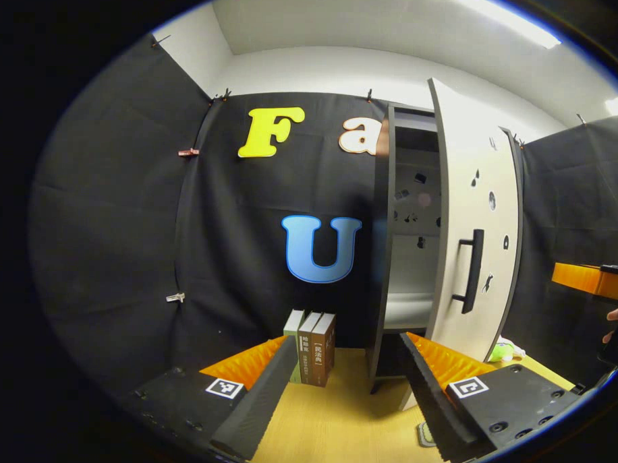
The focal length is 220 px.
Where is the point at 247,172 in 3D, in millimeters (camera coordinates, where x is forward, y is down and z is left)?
(889, -291, 275)

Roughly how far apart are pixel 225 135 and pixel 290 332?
96.7cm

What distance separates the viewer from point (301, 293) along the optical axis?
89.0cm

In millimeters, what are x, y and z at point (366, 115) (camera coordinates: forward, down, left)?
(902, -660, -255)

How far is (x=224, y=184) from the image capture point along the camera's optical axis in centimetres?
87.8

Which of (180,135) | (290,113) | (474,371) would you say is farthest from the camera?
(290,113)

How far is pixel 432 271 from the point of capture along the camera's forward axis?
0.70m

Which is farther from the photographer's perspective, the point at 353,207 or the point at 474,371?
the point at 353,207

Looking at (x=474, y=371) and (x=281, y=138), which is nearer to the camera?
(x=474, y=371)

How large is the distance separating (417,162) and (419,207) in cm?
21.7

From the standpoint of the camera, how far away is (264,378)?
9.9cm

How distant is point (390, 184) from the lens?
463 millimetres

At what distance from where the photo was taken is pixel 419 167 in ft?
2.42

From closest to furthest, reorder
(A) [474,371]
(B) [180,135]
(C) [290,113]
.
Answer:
1. (A) [474,371]
2. (B) [180,135]
3. (C) [290,113]

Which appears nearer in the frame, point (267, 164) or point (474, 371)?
point (474, 371)

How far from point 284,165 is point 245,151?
0.20 m

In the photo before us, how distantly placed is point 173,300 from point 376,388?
0.86 metres

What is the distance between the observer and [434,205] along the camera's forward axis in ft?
2.36

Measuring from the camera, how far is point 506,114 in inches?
29.73

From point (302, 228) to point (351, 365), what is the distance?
66.3cm

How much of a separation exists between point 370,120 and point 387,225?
75.1 centimetres

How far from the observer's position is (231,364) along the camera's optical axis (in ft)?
0.36

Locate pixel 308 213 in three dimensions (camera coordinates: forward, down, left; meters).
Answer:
(0.898, -0.083, 0.003)
